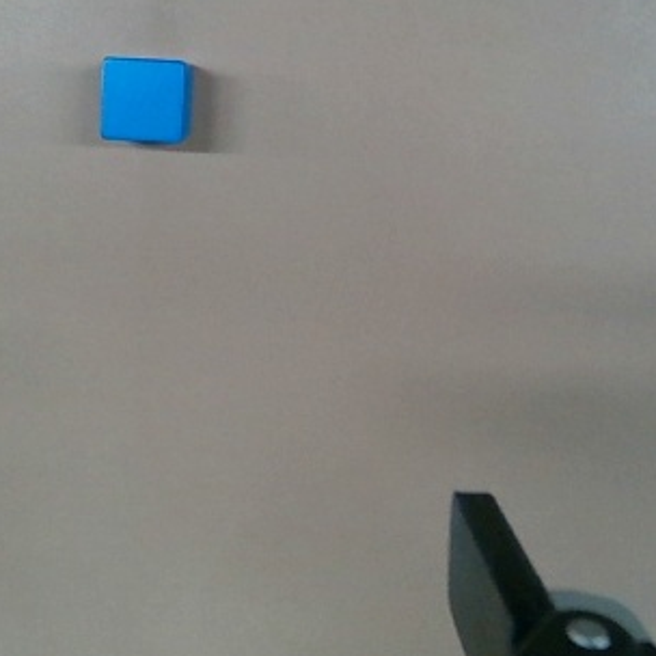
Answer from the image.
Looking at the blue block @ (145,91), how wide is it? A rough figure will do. about 2 inches
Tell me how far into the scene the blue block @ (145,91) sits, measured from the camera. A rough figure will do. about 19 inches
